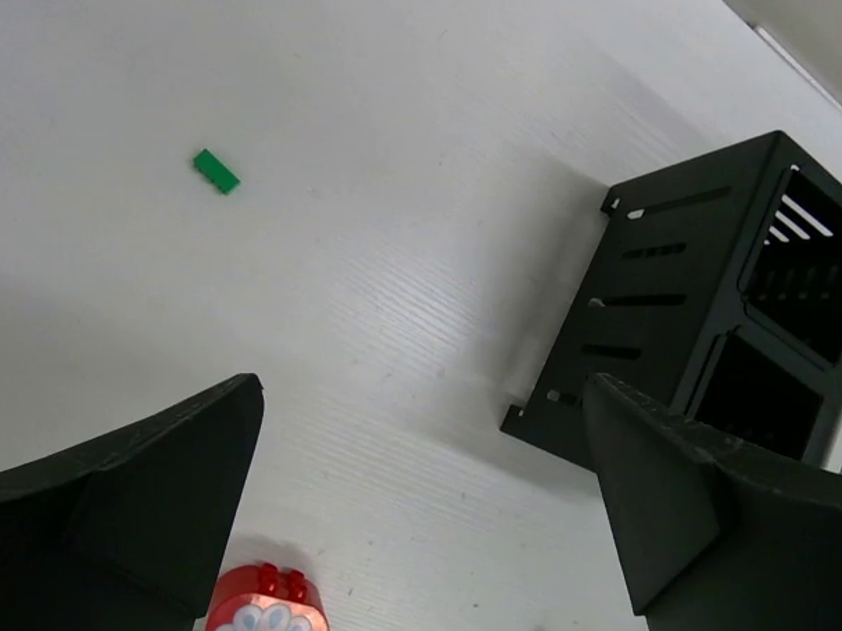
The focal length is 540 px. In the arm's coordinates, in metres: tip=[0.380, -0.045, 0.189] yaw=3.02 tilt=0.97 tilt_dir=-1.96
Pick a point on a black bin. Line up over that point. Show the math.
Black bin: pixel (713, 305)
Going straight down, the gripper lands at: (320, 363)
Gap right in the picture ≈ 0.159 m
Gap up in the picture ≈ 0.028 m
Picture right, in the arm's axes = (cos(yaw), sin(yaw)) = (cos(3.02), sin(3.02)) = (-0.993, 0.121)
Picture up, in the arm's axes = (-sin(yaw), cos(yaw)) = (-0.121, -0.993)
Move = gap right × picture right + gap up × picture up = 0.159 × (-0.993, 0.121) + 0.028 × (-0.121, -0.993) = (-0.161, -0.009) m
Target = tip + move = (0.380, -0.045) + (-0.161, -0.009) = (0.219, -0.054) m
Length of the move = √((-0.161)² + (-0.009)²) = 0.161 m
Lined up before moving (within 0.02 m)? 0.161 ≥ 0.02, so no
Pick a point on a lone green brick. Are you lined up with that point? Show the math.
Lone green brick: pixel (215, 171)
Going straight down, the gripper lands at: (320, 363)
Gap right in the picture ≈ -0.057 m
Gap up in the picture ≈ 0.105 m
Picture right, in the arm's axes = (cos(yaw), sin(yaw)) = (cos(3.02), sin(3.02)) = (-0.993, 0.121)
Picture up, in the arm's axes = (-sin(yaw), cos(yaw)) = (-0.121, -0.993)
Move = gap right × picture right + gap up × picture up = -0.057 × (-0.993, 0.121) + 0.105 × (-0.121, -0.993) = (0.044, -0.111) m
Target = tip + move = (0.380, -0.045) + (0.044, -0.111) = (0.424, -0.156) m
Length of the move = √(0.044² + (-0.111)²) = 0.119 m
Lined up (within 0.02 m)? 0.119 ≥ 0.02, so no
